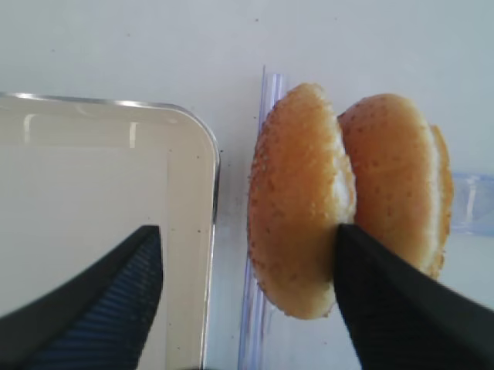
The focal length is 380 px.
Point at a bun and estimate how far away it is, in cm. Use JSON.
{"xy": [302, 181], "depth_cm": 11.5}
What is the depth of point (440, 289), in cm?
8.1
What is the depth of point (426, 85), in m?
0.206
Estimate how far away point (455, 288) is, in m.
0.217
